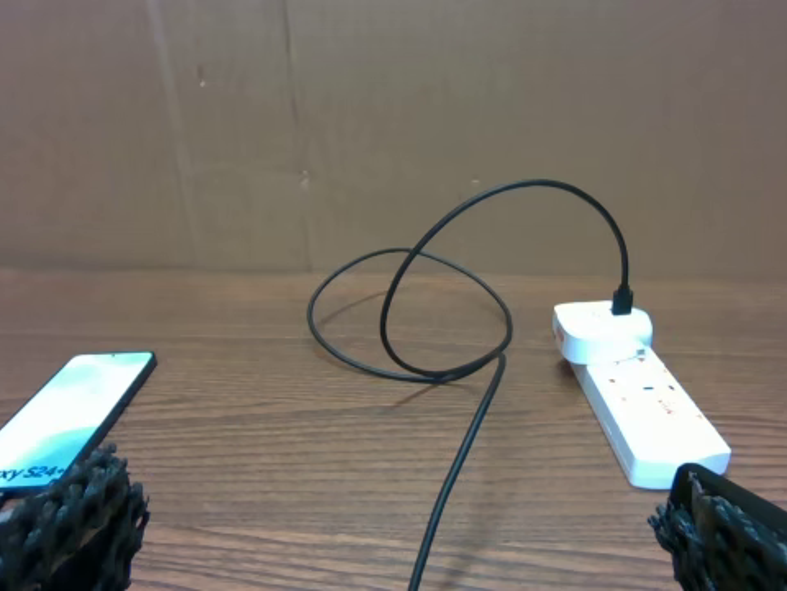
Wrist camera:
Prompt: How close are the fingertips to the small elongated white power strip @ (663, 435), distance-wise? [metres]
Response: 0.29 metres

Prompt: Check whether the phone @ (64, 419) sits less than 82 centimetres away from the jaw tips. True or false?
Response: true

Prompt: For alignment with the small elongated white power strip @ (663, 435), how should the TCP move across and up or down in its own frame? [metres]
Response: 0.16 metres to the right; 0.15 metres down

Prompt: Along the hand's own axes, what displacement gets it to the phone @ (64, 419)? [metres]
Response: 0.26 metres to the left; 0.18 metres down; 0.24 metres forward

